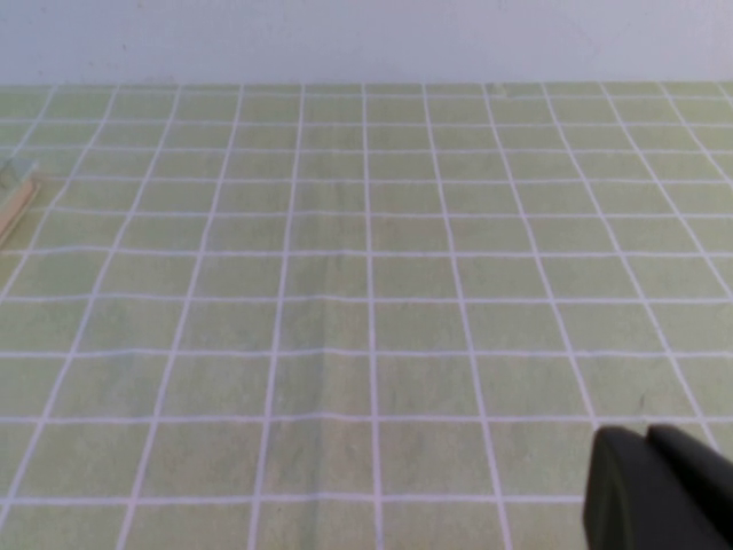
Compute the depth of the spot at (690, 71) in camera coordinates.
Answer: 57.4 cm
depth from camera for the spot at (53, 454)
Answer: 28.5 cm
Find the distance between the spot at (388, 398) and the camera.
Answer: 31.1 cm
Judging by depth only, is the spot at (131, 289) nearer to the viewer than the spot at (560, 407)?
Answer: No
